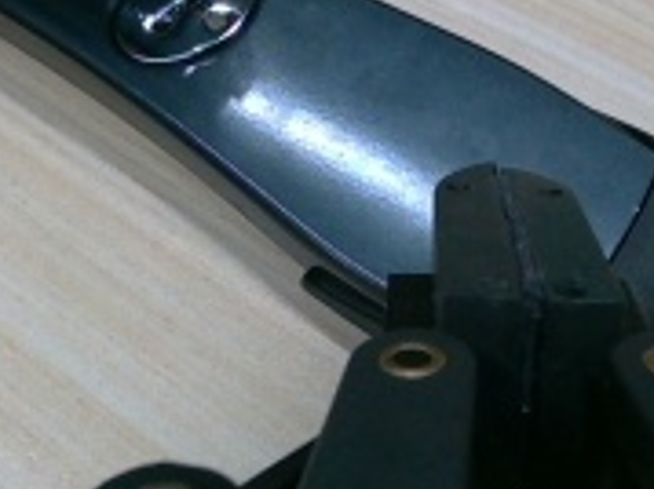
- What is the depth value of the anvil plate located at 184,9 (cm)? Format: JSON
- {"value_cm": 13.5}
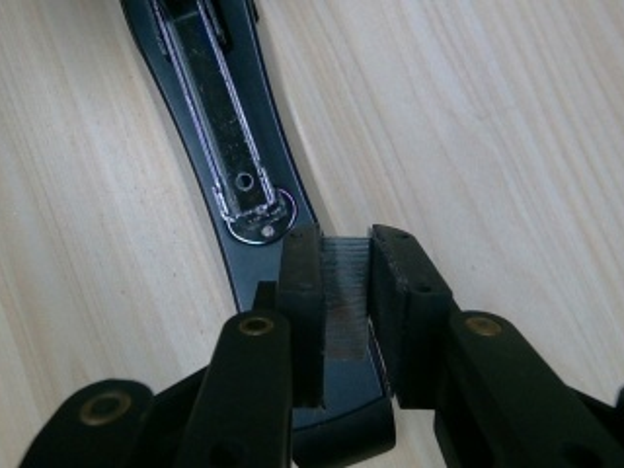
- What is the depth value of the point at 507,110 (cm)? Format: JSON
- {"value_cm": 18.4}
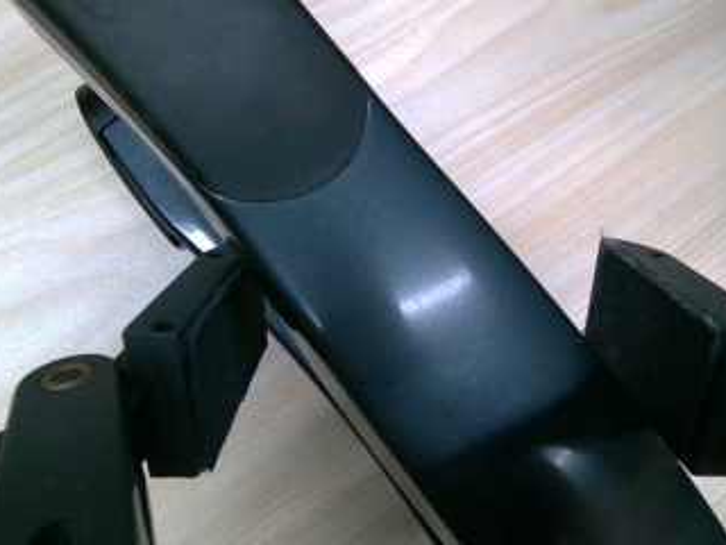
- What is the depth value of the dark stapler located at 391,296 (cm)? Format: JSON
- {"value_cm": 7.9}
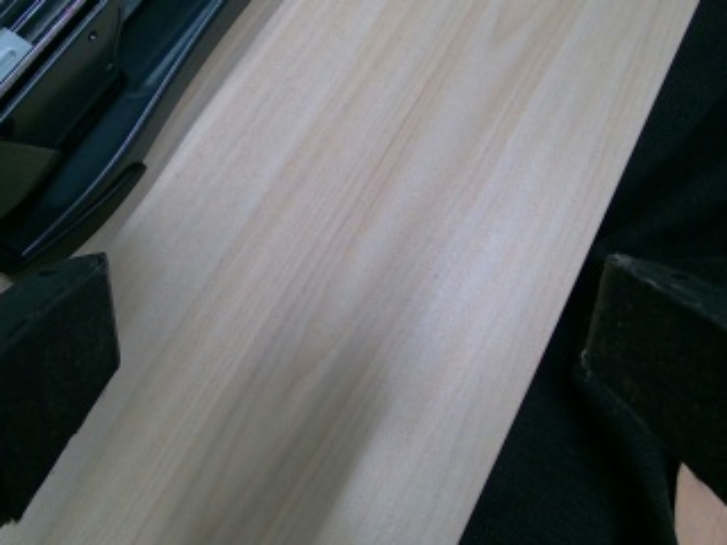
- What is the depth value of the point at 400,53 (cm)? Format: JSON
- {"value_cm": 18.0}
